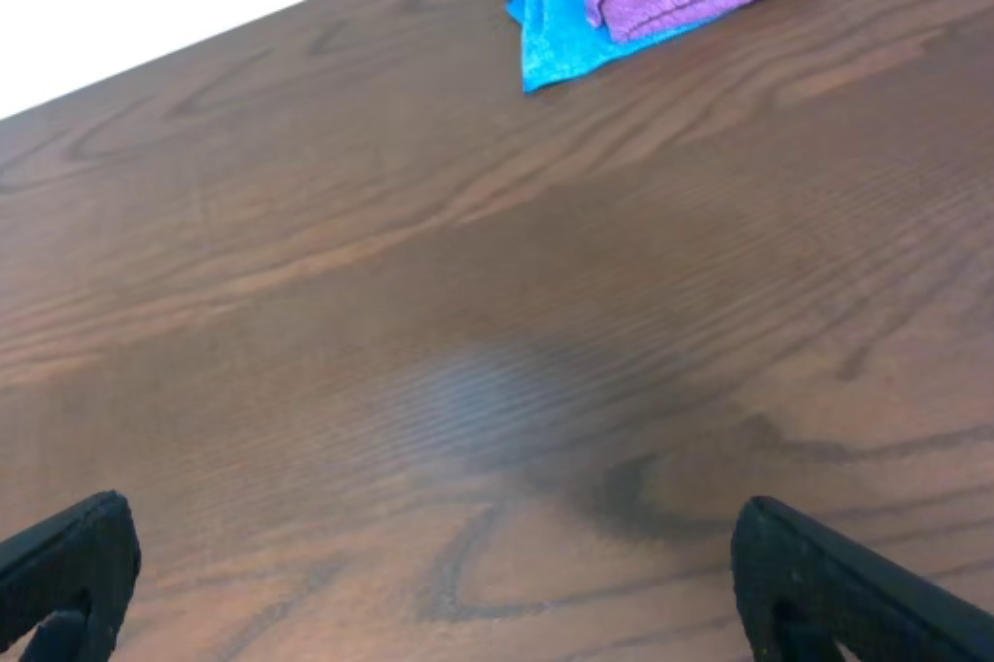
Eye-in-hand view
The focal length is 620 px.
Question: How much reach is still needed along the approach axis to get level with the purple cloth @ (645, 4)?
Answer: 16.2 inches

Question: Work out where to send the fingers, relative to themselves, to reach the blue cloth @ (569, 48).
Answer: right: 4.0 inches, up: 2.4 inches, forward: 16.5 inches

Question: how far should the hand go to the side and up or down to be in front of the purple cloth @ (645, 4)
Answer: right: 6.0 inches, up: 3.6 inches

